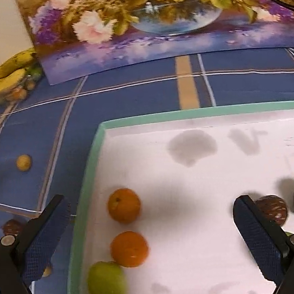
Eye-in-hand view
Please tell me the depth of the spot at (293, 157) as seen from the camera.
1. 0.197 m
2. 0.105 m
1
Less than 0.26 m from the camera: is that where the green fruit at (107, 286) is?
1. No
2. Yes
2
Is it the spot at (73, 83) or the spot at (130, 86) that's farther from the camera?
1. the spot at (130, 86)
2. the spot at (73, 83)
2
Looking at this photo, is the spot at (156, 231) or the spot at (86, 41) farther from where the picture was taken?
1. the spot at (86, 41)
2. the spot at (156, 231)
1
The spot at (92, 238) — depth?
1. 0.208 m
2. 0.126 m
3. 0.344 m
1
In this picture, how far from the camera is the spot at (168, 142)?
1. 0.256 m
2. 0.498 m
1
The spot at (73, 83) to the green fruit at (107, 286), how far?
1. 1.357 m
2. 0.720 m
3. 0.382 m
3
